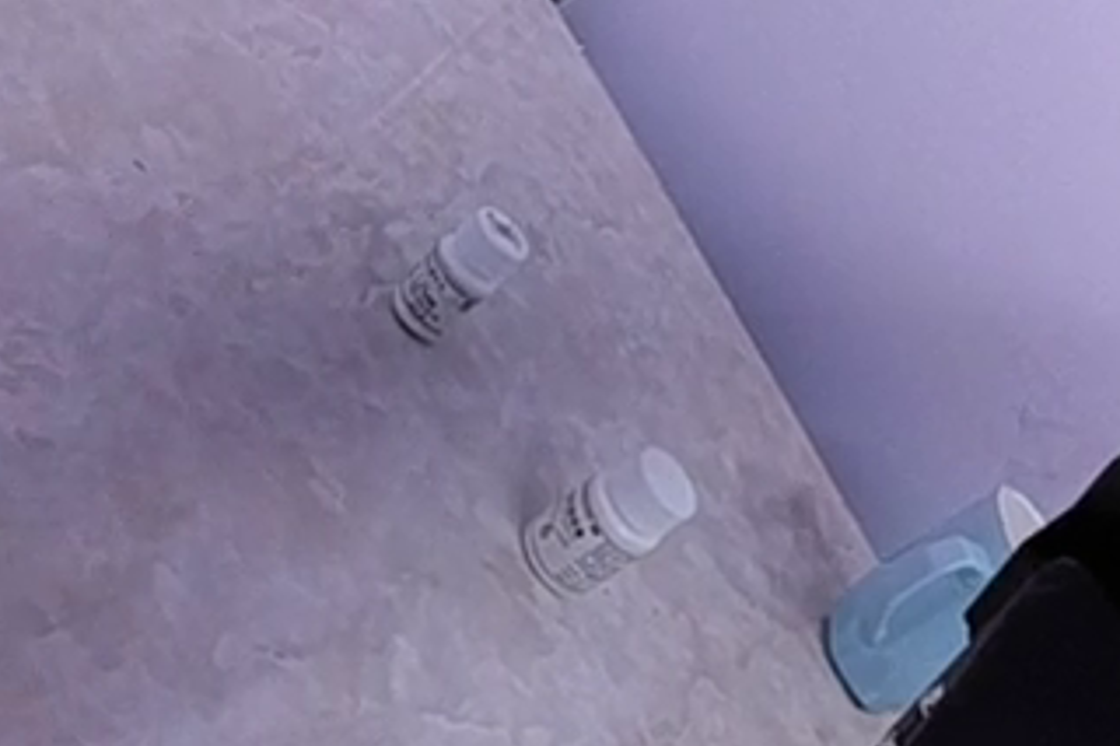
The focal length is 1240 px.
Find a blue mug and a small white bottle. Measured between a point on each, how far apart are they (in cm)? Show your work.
Blue mug: pixel (901, 625), depth: about 57.0 cm
Small white bottle: pixel (610, 520), depth: about 43.3 cm
Difference in the image plane: about 13.2 cm
Depth difference = 57.0 - 43.3 = 13.7 cm
Straight-line distance = sqrt(difference in the image plane^2 + depth difference^2) = sqrt(13.2^2 + 13.7^2) = 19.0 cm
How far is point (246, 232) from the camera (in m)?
0.408
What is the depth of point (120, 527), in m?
0.305
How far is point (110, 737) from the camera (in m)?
0.272
